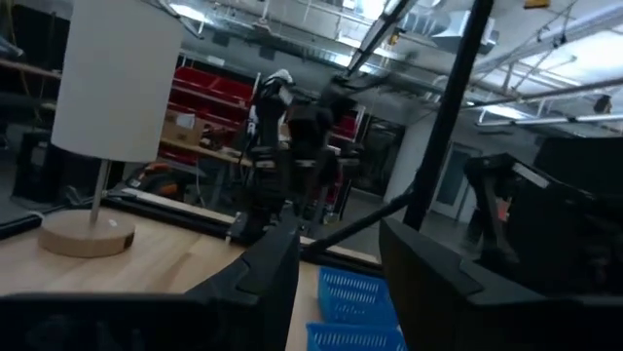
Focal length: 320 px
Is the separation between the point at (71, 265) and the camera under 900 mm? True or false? True.
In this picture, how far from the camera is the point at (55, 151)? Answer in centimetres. Its depth is about 249.9 cm.
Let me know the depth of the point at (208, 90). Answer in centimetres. Maybe 393.8 cm.
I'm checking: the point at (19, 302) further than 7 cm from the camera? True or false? False.
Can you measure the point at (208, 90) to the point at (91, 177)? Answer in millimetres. Somewhere around 1842 mm.
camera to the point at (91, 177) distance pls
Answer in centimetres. Around 254.9 cm.
